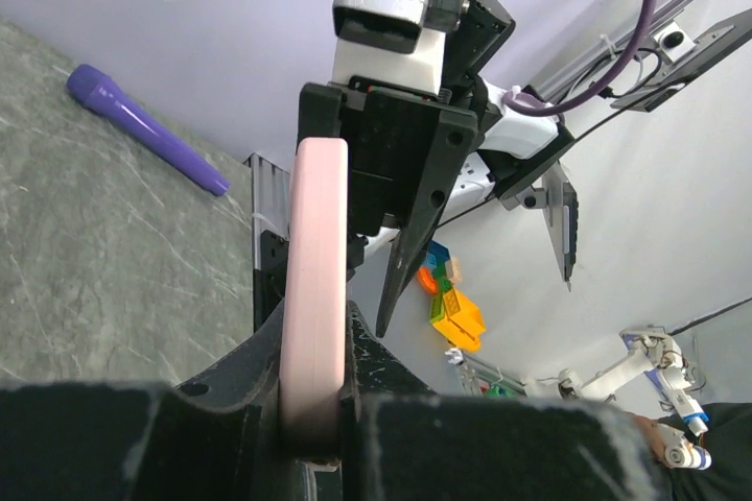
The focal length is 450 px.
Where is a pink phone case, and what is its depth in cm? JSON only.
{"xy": [314, 328], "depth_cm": 8.2}
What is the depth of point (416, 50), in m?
0.226
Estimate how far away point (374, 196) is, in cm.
27.8
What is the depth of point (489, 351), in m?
1.984
